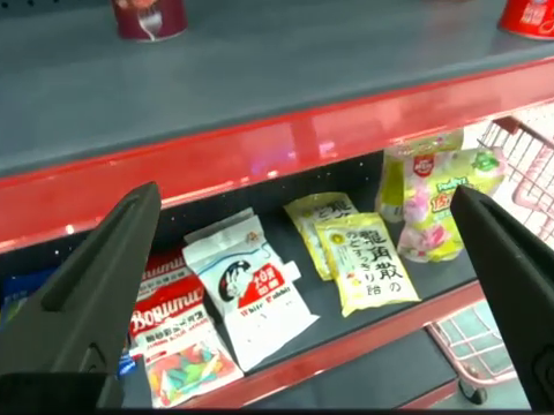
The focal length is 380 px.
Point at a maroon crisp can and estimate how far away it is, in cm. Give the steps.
Location: (150, 19)
Opposite edges: (117, 20), (186, 20)
Span in pixels = 186 - 117 = 69 px
Actual span ~ 6.1 cm
Distance from the camera = focal length * actual span / span in pixels = 380 * 6.1 / 69 = 33.6 cm
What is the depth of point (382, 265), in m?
0.641
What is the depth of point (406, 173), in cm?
58.4
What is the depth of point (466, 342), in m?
1.025
